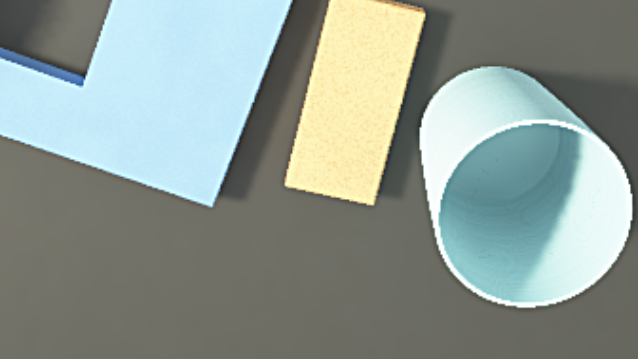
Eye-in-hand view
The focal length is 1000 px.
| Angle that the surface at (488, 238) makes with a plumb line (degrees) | 3 |
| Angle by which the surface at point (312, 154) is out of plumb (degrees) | 90 |
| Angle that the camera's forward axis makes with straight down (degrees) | 20 |
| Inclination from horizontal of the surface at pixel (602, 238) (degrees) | 89 |
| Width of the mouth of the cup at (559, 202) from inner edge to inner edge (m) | 0.06 |
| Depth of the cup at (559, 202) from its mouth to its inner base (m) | 0.08 |
